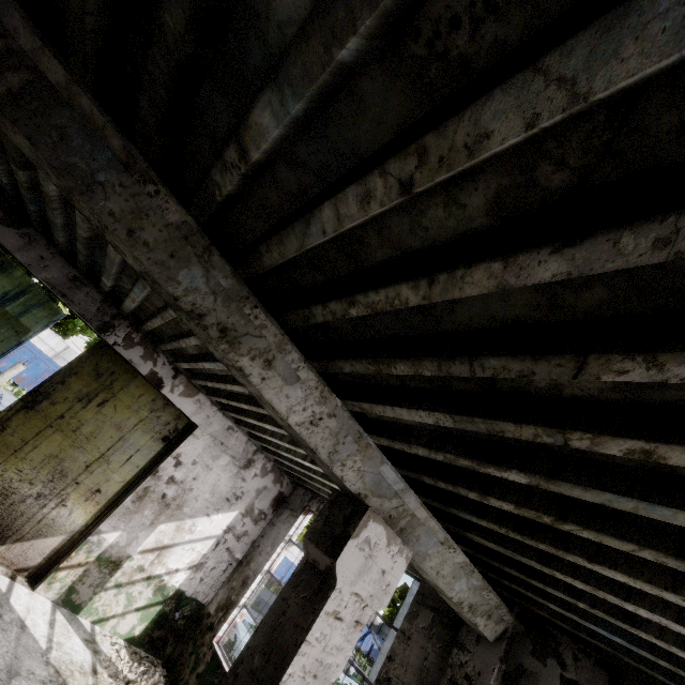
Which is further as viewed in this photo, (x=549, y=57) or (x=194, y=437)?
(x=194, y=437)

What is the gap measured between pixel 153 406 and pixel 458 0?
8.64 m

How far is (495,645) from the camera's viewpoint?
4.37 meters

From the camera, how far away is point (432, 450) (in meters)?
2.88

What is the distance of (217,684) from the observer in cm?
636

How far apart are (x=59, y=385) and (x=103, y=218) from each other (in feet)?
21.5

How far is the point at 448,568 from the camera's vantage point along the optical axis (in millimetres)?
3832

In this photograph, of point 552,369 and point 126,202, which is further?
point 126,202

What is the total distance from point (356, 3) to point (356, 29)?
59 mm

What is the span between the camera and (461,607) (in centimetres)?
404

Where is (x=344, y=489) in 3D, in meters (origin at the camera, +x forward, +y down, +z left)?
(3.31, 1.42, -0.02)

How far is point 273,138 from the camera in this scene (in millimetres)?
1633

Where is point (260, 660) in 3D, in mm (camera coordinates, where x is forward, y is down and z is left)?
(2729, 2537, 652)

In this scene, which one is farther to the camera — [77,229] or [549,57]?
[77,229]

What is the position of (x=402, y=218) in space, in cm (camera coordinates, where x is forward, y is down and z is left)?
(169, -61, -30)

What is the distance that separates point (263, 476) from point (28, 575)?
471cm

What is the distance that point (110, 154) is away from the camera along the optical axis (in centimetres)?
207

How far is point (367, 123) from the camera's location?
146 cm

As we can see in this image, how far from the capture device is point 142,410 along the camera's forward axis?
7.72m

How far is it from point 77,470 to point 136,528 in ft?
5.62

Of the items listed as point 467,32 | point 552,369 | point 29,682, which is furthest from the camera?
point 29,682

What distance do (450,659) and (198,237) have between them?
588 cm

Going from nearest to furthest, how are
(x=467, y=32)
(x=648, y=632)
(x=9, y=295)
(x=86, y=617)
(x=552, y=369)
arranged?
(x=467, y=32) < (x=552, y=369) < (x=648, y=632) < (x=86, y=617) < (x=9, y=295)
